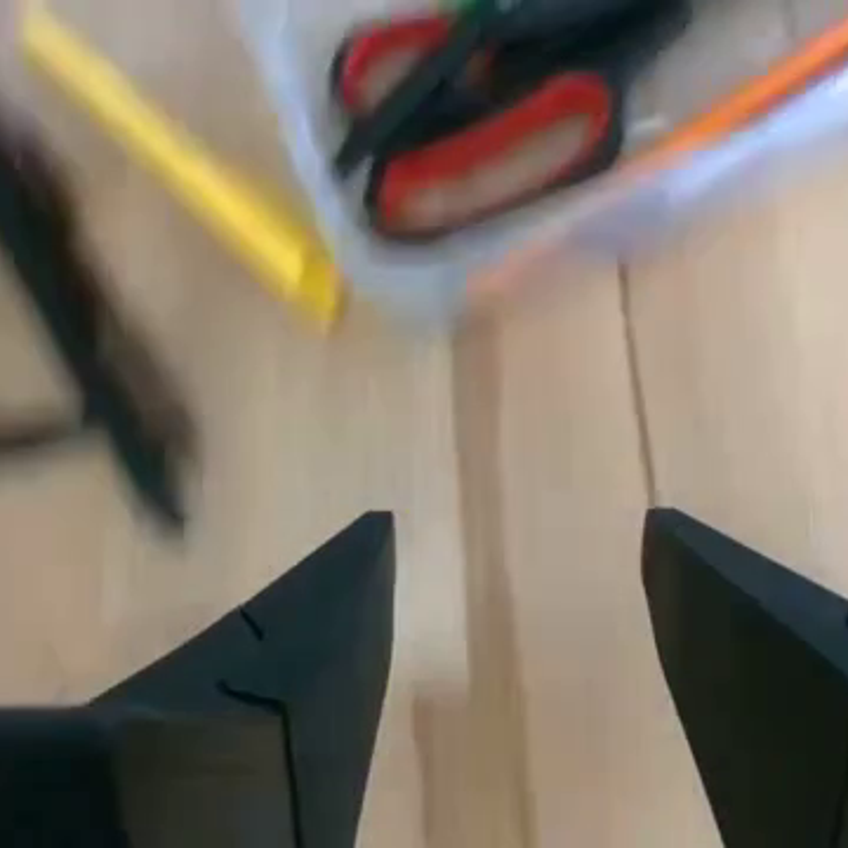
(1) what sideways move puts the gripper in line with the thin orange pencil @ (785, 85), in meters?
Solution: Right by 0.073 meters
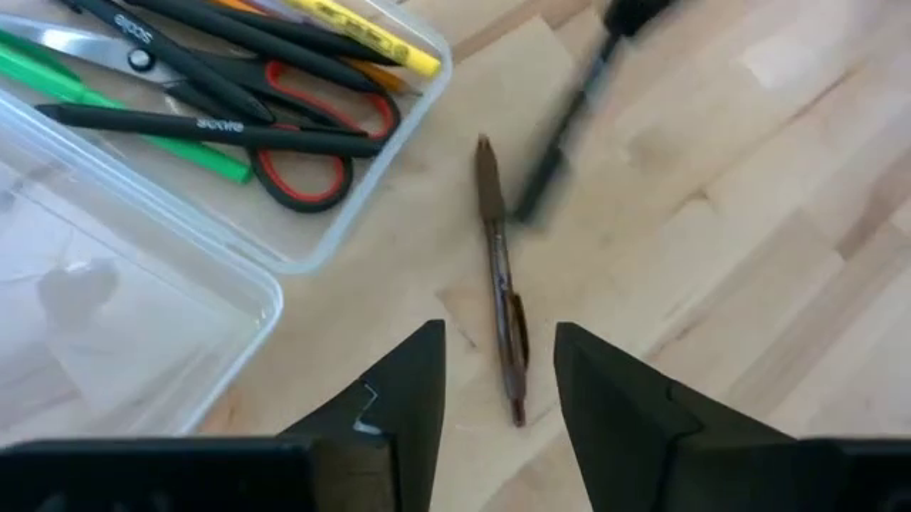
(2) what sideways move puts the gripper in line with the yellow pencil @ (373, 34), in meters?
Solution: Left by 0.049 meters
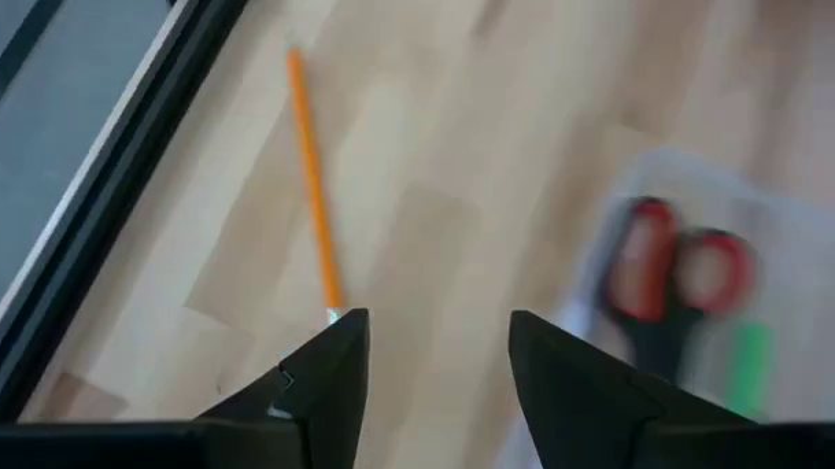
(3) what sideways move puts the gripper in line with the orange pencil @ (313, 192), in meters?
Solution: Left by 0.060 meters
